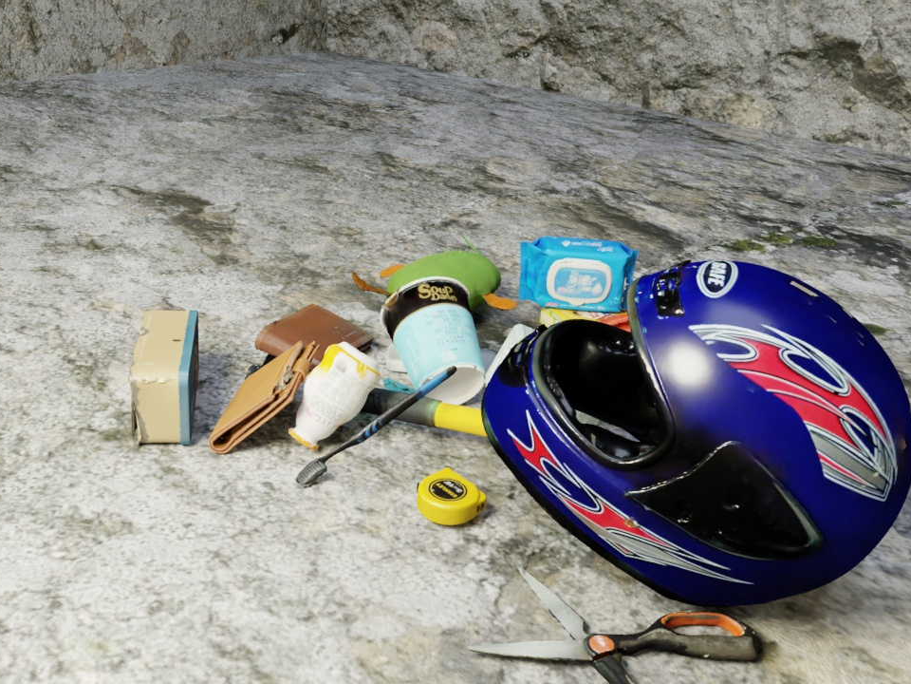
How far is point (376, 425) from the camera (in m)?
0.83
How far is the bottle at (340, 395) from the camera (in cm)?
88.1
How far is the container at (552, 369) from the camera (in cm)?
91.5
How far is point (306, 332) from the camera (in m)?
1.04
